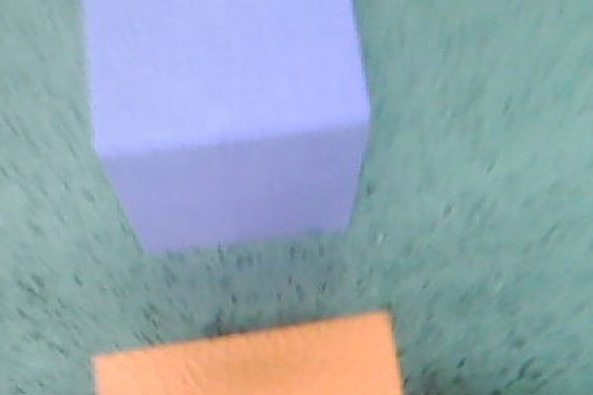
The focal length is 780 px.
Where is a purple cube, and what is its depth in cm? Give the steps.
Location: (225, 75)
Opposite edges: (91, 102), (365, 82)
Size in pixels = sqrt((365 - 91)^2 + (102 - 82)^2) = 275 px
Real size: about 6.0 cm
Distance = focal length * real size / size in pixels = 780 * 6.0 / 275 = 17.0 cm
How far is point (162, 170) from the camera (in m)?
0.176
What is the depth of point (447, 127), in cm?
23.2
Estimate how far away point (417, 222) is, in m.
0.224
